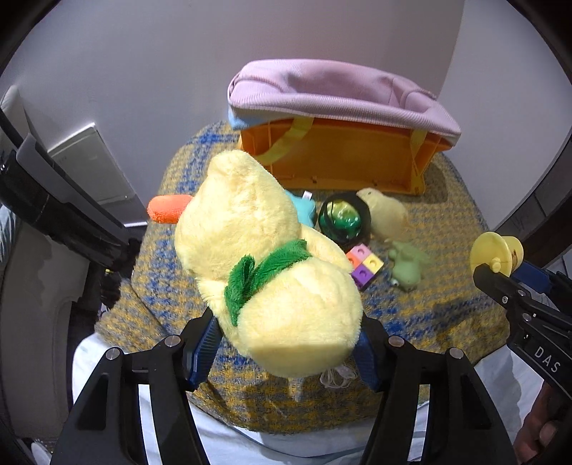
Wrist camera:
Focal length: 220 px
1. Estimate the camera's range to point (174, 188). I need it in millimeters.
315 mm
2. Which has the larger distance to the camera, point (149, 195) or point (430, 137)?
point (149, 195)
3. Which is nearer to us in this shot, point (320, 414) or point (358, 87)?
point (320, 414)
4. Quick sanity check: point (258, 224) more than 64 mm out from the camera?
yes
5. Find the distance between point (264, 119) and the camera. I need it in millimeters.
200 mm
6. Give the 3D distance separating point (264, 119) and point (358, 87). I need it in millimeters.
221 mm
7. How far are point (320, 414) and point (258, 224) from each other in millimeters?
196 mm
